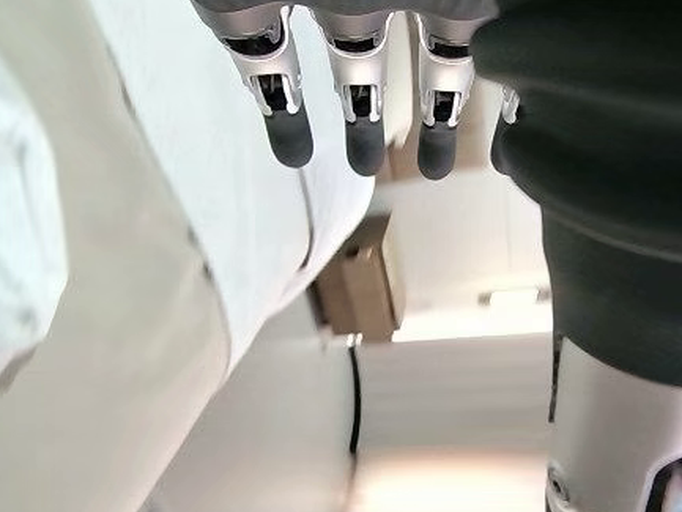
**What's the range from the camera to point 243,52 in centimetres?**
13.0 centimeters

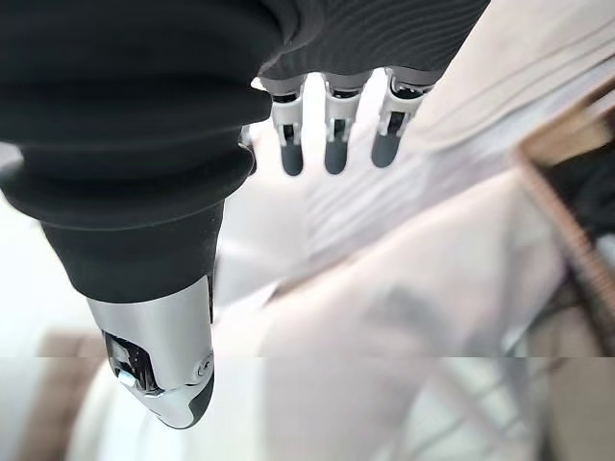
**What's the range from the camera to point 374,214 in centimetres?**
97.2 centimeters

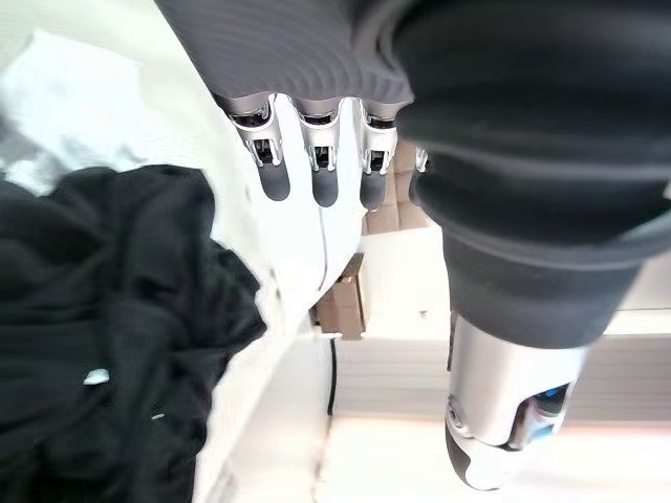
**What's the range from the camera to point 486,398 in centimetres?**
6.9 centimeters

